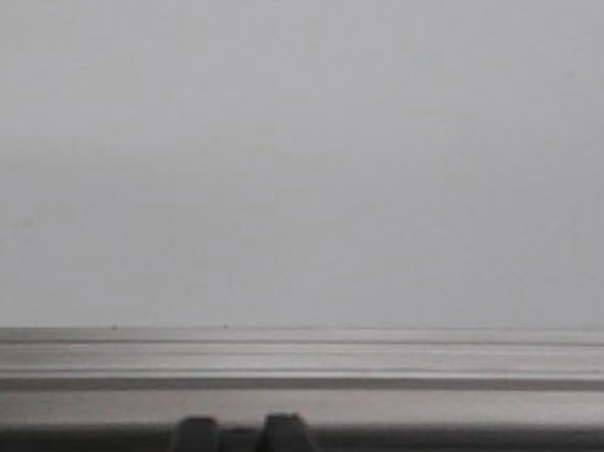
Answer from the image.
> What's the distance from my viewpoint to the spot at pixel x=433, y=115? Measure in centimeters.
19.1 centimeters
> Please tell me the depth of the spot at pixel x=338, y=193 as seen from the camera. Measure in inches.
7.4 inches
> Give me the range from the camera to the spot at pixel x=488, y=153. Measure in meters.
0.191 meters
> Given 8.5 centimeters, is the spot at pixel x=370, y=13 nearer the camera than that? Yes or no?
no
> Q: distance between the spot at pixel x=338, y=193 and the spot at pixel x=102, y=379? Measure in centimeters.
5.3 centimeters
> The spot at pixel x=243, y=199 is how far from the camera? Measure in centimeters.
18.6 centimeters
